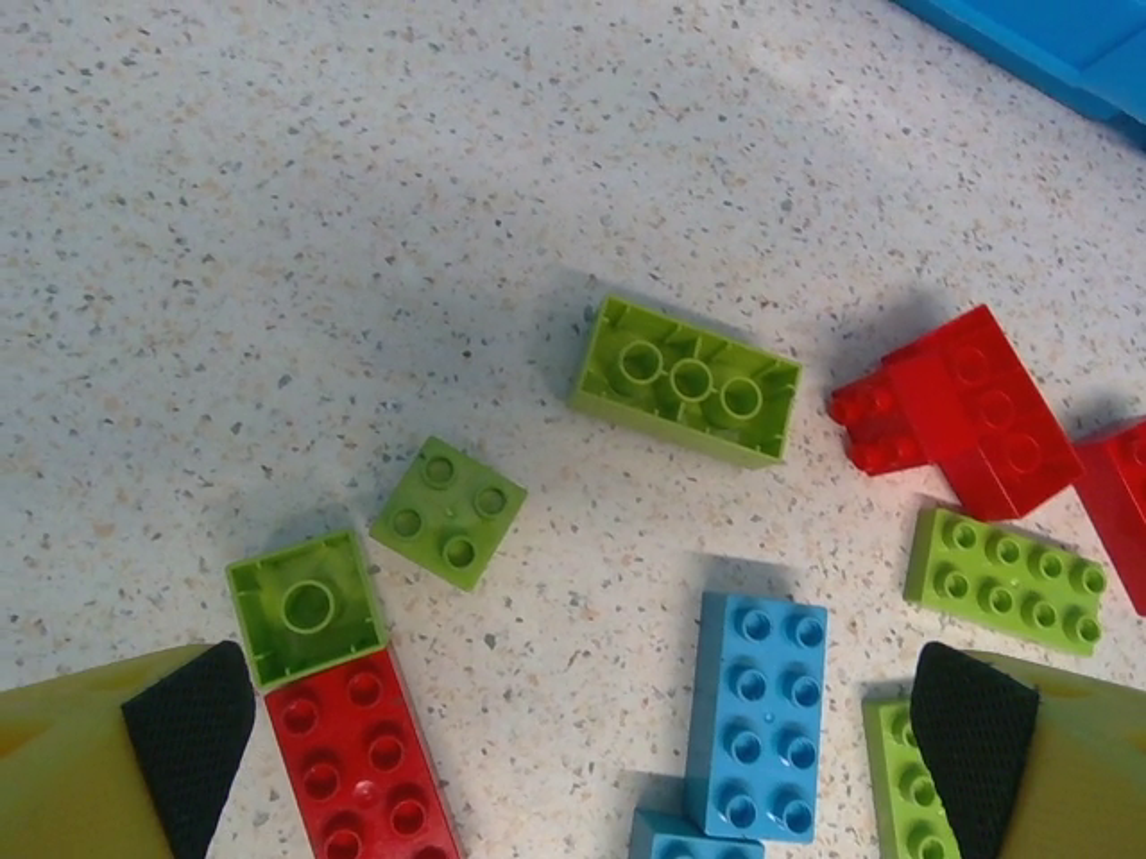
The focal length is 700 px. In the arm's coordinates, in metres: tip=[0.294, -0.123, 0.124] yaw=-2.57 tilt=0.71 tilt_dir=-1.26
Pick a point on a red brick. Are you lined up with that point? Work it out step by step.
Red brick: at (359, 752)
Where the gripper would land, going straight down: (500, 628)
Offset right in the picture ≈ -0.036 m
Offset up in the picture ≈ -0.029 m
Picture right, in the arm's axes = (cos(yaw), sin(yaw)) = (cos(-2.57), sin(-2.57)) = (-0.841, -0.541)
Picture up, in the arm's axes = (-sin(yaw), cos(yaw)) = (0.541, -0.841)
Move = offset right × picture right + offset up × picture up = -0.036 × (-0.841, -0.541) + (-0.029) × (0.541, -0.841) = (0.015, 0.044) m
Goal = tip + move = (0.294, -0.123) + (0.015, 0.044) = (0.309, -0.079) m
Length of the move = √(0.015² + 0.044²) = 0.046 m
Lined up (within 0.02 m)? 0.046 ≥ 0.02, so no
